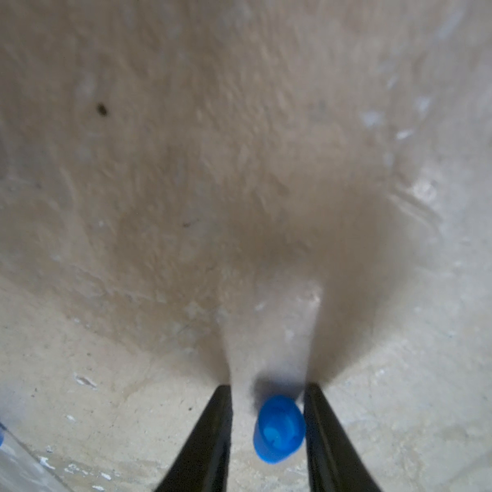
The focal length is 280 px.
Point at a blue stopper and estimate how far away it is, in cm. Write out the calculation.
Position in the image: (281, 427)
Opposite edges: (270, 463), (289, 397)
Size in the image = sqrt((289 - 270)^2 + (463 - 397)^2) = 69 px
Actual size ≈ 2.2 cm
Distance = focal length * actual size / size in the image = 280 * 2.2 / 69 = 8.9 cm
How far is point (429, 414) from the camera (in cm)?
9.3
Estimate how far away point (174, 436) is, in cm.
12.7
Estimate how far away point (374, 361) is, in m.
0.08
